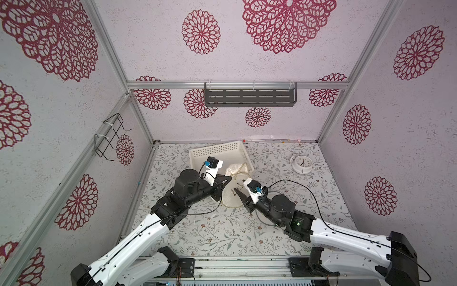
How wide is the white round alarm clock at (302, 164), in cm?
11.6
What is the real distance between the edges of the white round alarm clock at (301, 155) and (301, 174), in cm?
12.1
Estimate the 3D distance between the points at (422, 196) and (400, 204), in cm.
9.6
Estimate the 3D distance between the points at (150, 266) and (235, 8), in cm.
100.7
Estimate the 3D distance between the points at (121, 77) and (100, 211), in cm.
65.2
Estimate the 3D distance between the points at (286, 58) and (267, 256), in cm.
93.6
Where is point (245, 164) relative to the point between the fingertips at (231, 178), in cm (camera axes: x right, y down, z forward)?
6.2, -4.9, 5.1
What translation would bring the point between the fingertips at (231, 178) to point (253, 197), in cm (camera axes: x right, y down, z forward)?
7.2, 5.5, -8.6
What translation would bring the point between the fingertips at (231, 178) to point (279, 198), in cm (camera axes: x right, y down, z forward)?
14.3, 4.5, -14.7
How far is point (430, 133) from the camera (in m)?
0.594
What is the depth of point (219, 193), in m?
0.589
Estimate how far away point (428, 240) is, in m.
0.600
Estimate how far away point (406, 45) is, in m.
0.670
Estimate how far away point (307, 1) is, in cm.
70.6
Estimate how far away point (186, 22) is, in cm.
75.7
